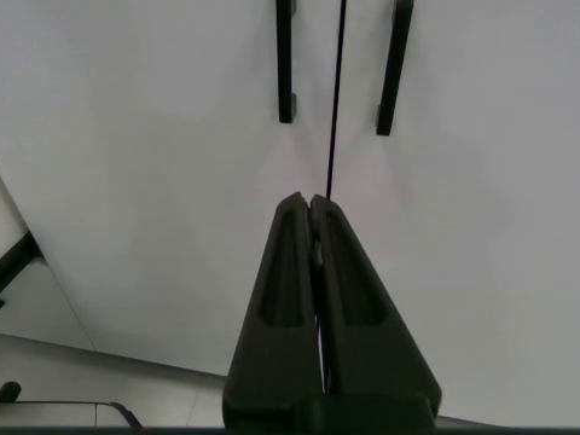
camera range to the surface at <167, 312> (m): 0.567
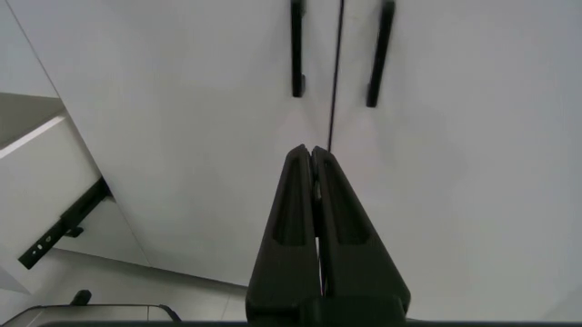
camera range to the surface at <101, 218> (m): 0.607
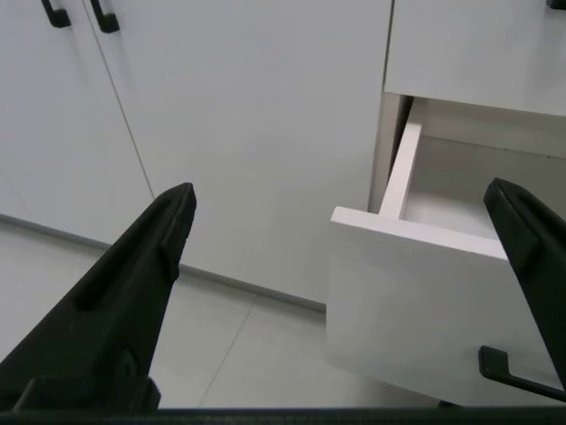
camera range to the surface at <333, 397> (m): 0.658
